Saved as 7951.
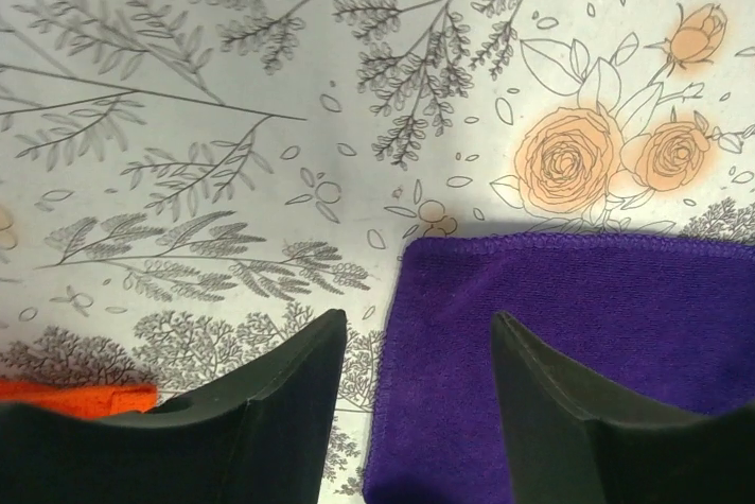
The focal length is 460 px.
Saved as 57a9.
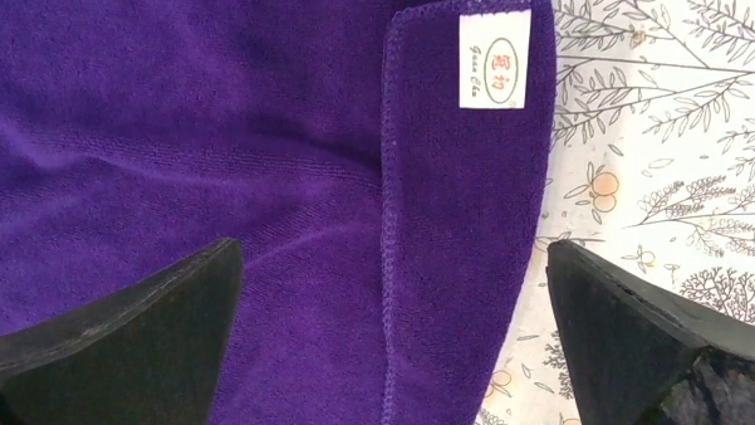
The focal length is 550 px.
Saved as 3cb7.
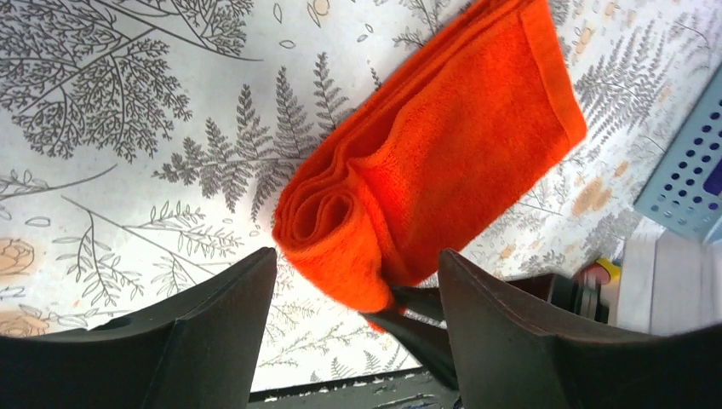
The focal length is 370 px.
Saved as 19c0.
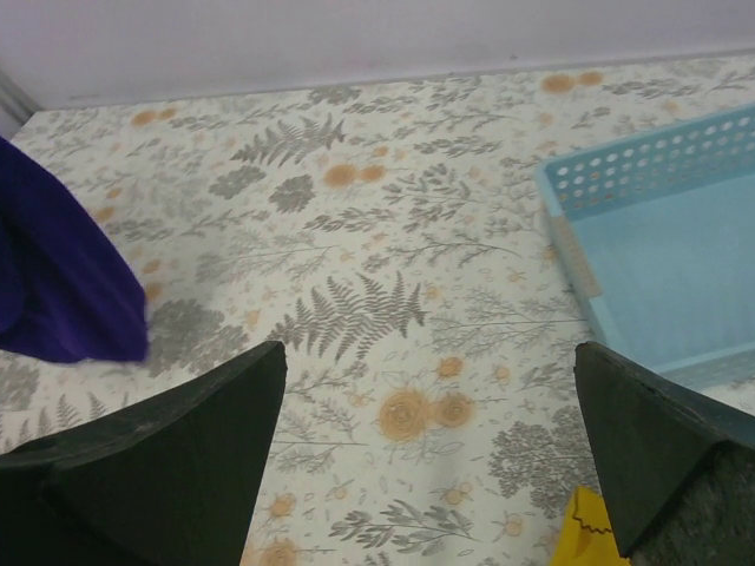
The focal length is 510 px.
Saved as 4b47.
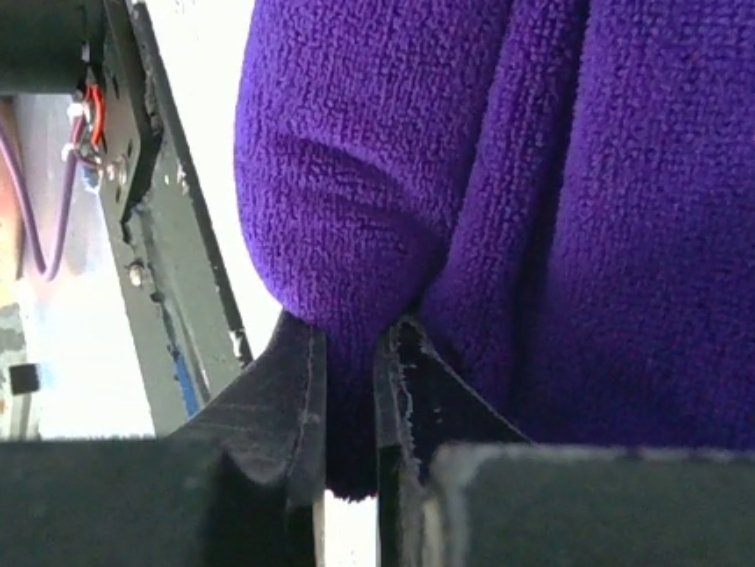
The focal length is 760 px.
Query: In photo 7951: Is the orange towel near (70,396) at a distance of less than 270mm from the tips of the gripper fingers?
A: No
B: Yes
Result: B
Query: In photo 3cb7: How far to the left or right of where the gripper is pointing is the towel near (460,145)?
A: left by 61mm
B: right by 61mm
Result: B
